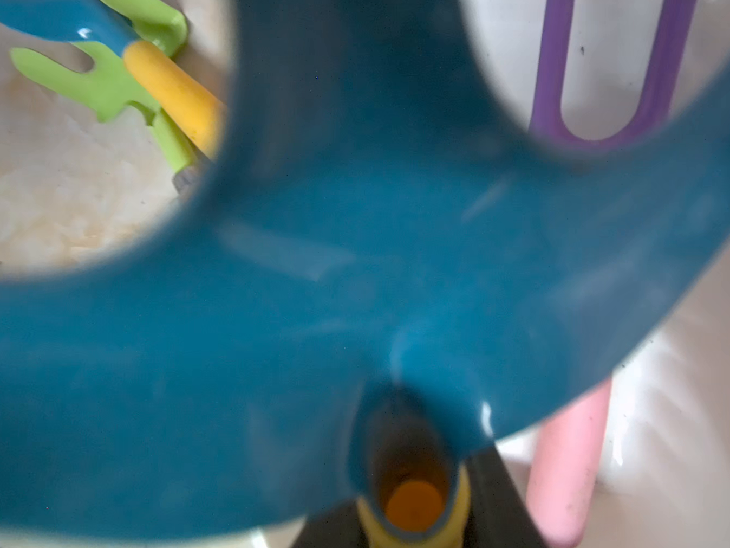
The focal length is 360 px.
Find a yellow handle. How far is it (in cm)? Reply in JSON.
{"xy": [190, 103], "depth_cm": 16.6}
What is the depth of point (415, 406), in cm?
10.2
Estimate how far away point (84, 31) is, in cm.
16.7
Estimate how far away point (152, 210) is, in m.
0.203
